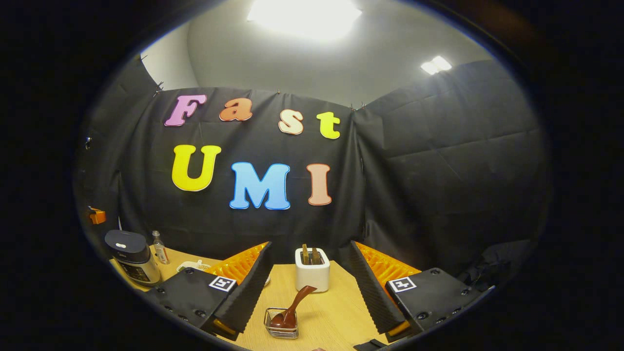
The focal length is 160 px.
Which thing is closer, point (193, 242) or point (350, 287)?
point (350, 287)

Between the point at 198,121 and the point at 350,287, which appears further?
the point at 198,121

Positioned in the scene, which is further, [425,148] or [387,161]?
[387,161]

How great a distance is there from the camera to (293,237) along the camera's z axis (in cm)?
88.4

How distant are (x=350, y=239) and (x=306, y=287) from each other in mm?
738

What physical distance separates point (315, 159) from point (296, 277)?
0.795 meters

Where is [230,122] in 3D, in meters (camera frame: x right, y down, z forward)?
(-0.542, -0.419, 0.866)

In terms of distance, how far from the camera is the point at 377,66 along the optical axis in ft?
4.339

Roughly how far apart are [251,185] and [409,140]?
3.154 ft

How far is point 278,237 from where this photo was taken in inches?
33.74

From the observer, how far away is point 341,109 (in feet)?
3.972

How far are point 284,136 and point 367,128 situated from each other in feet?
1.979

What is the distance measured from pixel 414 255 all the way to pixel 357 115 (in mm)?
1219

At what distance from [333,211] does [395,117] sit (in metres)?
0.821

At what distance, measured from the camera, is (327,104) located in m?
1.189

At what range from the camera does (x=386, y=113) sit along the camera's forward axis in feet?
3.016

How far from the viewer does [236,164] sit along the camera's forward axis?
845mm

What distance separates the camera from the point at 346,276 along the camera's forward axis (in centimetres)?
56.2

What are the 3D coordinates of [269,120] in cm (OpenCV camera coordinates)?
(-29.5, -44.9, 98.0)

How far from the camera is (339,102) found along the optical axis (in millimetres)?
1341

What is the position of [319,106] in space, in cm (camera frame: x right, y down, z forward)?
(5.1, -67.0, 115.5)
